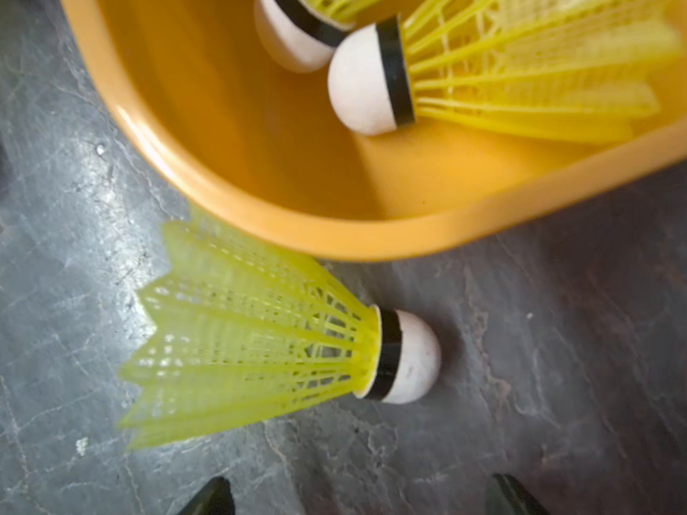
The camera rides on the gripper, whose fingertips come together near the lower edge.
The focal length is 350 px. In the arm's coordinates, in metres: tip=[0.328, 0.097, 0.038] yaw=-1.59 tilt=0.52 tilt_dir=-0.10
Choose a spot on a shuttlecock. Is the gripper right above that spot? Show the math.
Shuttlecock: at (531, 63)
Spot straight below the gripper: (357, 459)
Error right in the image: about 0.038 m
Error up in the image: about 0.101 m
Image right, in the arm's axes = (cos(yaw), sin(yaw)) = (cos(-1.59), sin(-1.59)) = (-0.019, -1.000)
Image up, in the arm's axes = (-sin(yaw), cos(yaw)) = (1.000, -0.019)
Move = error right * image right + error up * image up = 0.038 * (-0.019, -1.000) + 0.101 * (1.000, -0.019) = (0.100, -0.040) m
Goal = tip + move = (0.328, 0.097) + (0.100, -0.040) = (0.428, 0.057) m
Distance to move = sqrt(0.100^2 + (-0.040)^2) = 0.108 m
Lined up (within 0.02 m)? 0.108 >= 0.02, so no
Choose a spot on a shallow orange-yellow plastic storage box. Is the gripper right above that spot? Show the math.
Shallow orange-yellow plastic storage box: at (356, 181)
Spot straight below the gripper: (357, 459)
Error right in the image: about -0.002 m
Error up in the image: about 0.089 m
Image right, in the arm's axes = (cos(yaw), sin(yaw)) = (cos(-1.59), sin(-1.59)) = (-0.019, -1.000)
Image up, in the arm's axes = (-sin(yaw), cos(yaw)) = (1.000, -0.019)
Move = error right * image right + error up * image up = -0.002 * (-0.019, -1.000) + 0.089 * (1.000, -0.019) = (0.089, 0.000) m
Goal = tip + move = (0.328, 0.097) + (0.089, 0.000) = (0.417, 0.097) m
Distance to move = sqrt(0.089^2 + 0.000^2) = 0.089 m
Lined up (within 0.02 m)? 0.089 >= 0.02, so no
